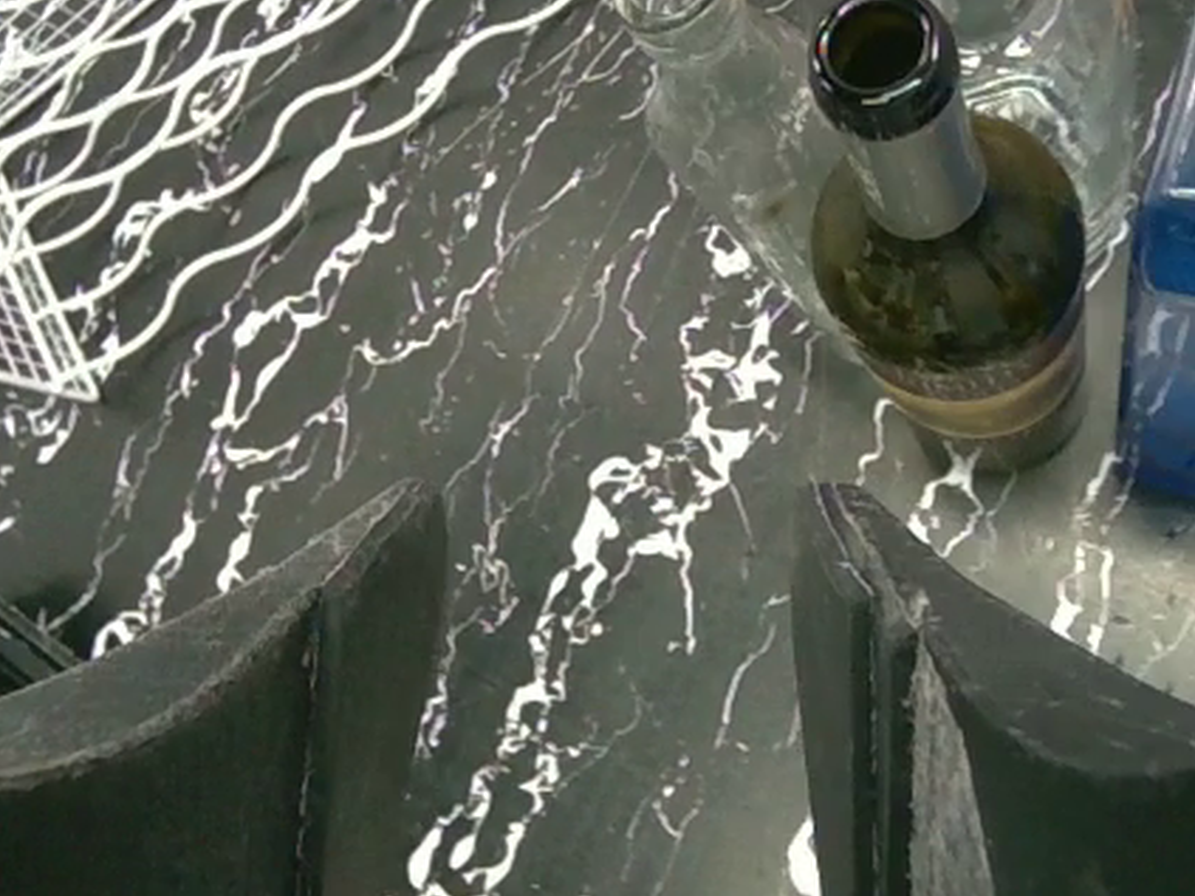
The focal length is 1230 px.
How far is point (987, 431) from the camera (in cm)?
40.1
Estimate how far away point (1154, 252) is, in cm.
24.4
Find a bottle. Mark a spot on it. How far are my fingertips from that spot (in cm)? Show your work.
Where the fingertips would meet: pixel (618, 506), depth ≈ 14.9 cm
Bottle: pixel (950, 236), depth ≈ 29.8 cm
Forward = object depth - fingertip depth = 29.8 - 14.9 = 14.9 cm
Right of the fingertips ≈ 7.3 cm
Down from the fingertips ≈ -4.8 cm
Straight-line distance = √(forward² + right² + down²) = √(14.9² + 7.3² + (-4.8)²) = 17.3 cm
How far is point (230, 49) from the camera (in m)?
0.67
